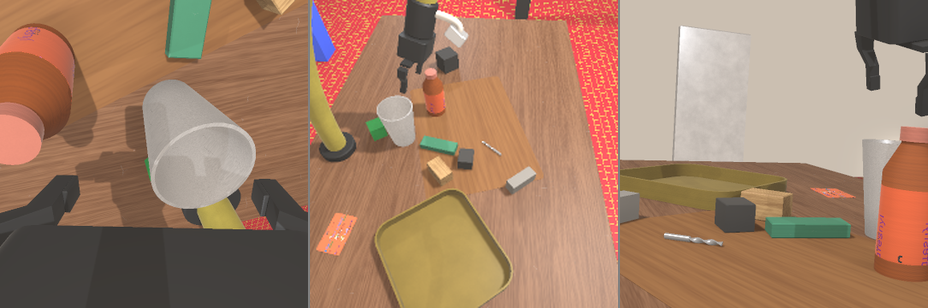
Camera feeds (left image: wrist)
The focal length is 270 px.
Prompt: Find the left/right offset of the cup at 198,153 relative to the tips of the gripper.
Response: 33 millimetres to the right

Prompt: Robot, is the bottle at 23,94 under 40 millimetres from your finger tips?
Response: no

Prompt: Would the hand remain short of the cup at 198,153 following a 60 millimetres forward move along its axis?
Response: yes

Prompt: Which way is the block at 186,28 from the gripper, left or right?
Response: right

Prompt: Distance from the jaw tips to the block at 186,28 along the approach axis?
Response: 138 millimetres

